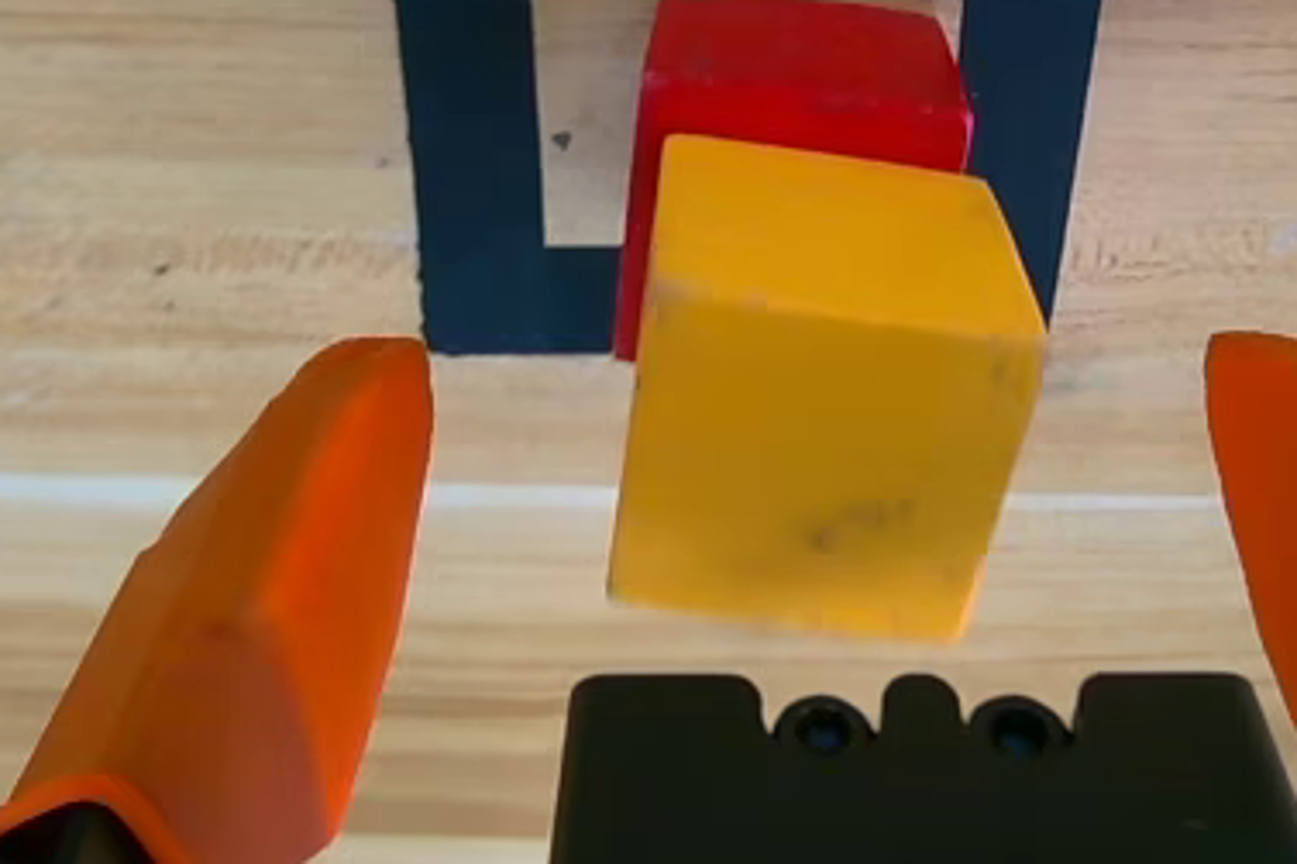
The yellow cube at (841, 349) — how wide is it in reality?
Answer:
3.9 cm
